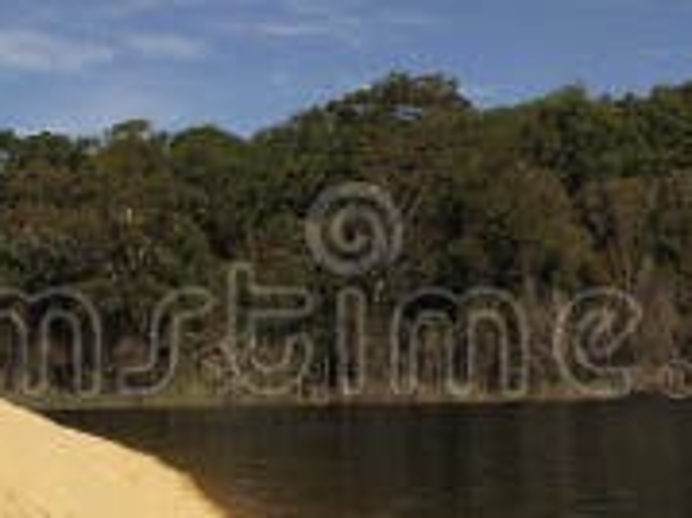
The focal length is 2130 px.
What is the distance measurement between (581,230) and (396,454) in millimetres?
38644

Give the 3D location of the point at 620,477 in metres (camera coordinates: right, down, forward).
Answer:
(4.23, 3.41, 33.81)

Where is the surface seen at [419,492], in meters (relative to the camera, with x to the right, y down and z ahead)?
(1.01, 3.30, 30.28)

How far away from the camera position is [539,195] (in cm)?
7725

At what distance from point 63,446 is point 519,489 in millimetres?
13980

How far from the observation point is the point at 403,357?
248ft

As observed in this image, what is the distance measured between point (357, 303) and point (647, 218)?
10.9 metres

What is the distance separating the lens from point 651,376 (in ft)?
243

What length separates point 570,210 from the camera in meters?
78.4

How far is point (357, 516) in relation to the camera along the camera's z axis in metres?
26.3

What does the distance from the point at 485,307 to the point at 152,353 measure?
12.0 m

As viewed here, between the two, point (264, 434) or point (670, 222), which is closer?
point (264, 434)

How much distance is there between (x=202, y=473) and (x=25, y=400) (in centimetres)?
4238

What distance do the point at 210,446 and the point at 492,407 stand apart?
844 inches

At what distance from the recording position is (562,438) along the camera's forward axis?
4506cm

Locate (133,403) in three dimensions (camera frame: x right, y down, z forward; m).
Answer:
(-7.36, 5.02, 73.26)

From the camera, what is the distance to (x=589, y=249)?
76979mm

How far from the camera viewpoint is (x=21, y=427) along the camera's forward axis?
57.9 ft

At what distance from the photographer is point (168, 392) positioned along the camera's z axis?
246 ft
